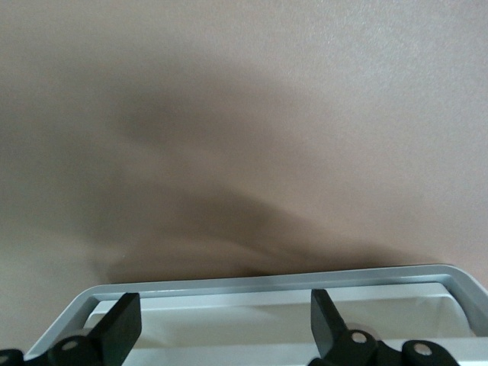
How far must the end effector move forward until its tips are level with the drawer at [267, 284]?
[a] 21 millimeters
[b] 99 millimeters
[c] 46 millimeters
c
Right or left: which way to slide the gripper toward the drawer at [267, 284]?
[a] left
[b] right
b
